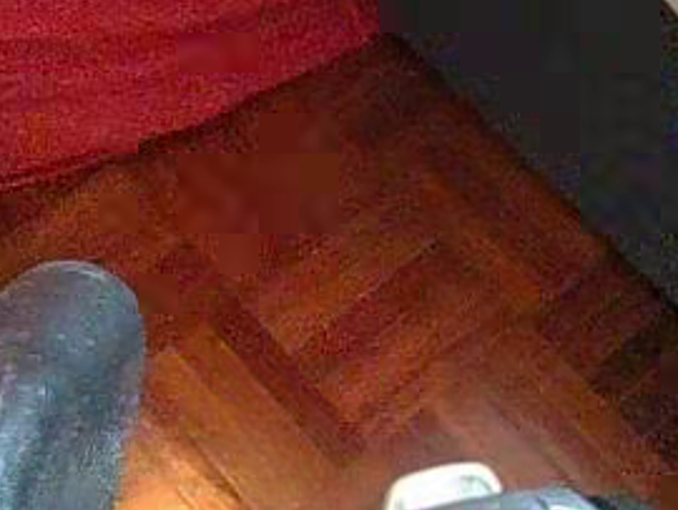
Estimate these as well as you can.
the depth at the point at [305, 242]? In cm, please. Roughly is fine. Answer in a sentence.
The point at [305, 242] sits about 65 centimeters away.
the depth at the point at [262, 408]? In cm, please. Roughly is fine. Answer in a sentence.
The point at [262, 408] sits about 61 centimeters away.
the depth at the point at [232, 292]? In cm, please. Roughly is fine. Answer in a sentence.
The point at [232, 292] sits about 63 centimeters away.
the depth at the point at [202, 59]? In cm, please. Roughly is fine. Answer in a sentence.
The point at [202, 59] sits about 62 centimeters away.
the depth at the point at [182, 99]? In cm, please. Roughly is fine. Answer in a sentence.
The point at [182, 99] sits about 64 centimeters away.
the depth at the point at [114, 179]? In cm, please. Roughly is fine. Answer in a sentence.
The point at [114, 179] sits about 66 centimeters away.
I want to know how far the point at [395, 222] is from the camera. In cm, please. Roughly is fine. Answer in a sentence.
The camera is 65 centimeters from the point at [395, 222].
